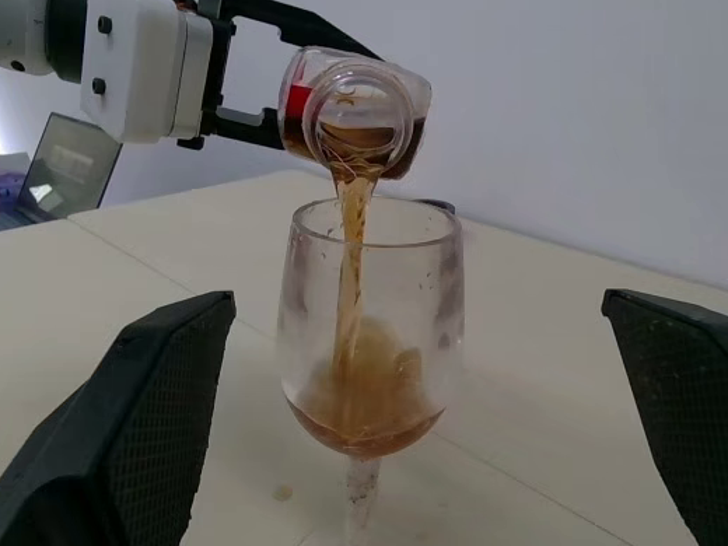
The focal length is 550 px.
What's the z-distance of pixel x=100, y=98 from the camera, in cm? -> Close to 19.2cm.
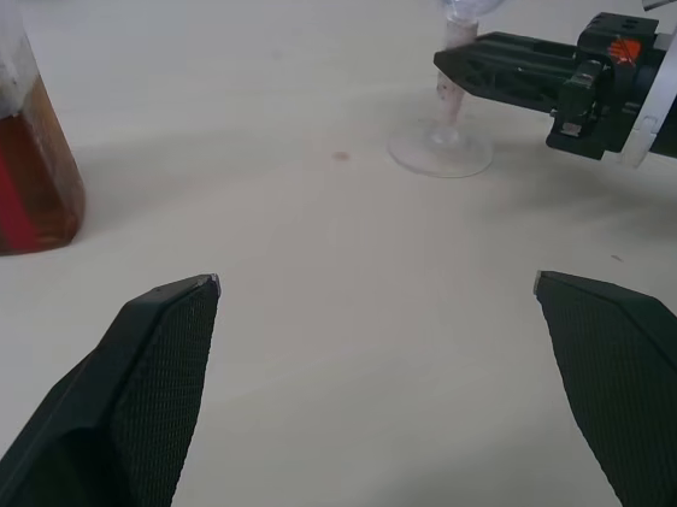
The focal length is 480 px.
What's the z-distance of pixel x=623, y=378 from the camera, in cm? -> Close to 7.3cm.
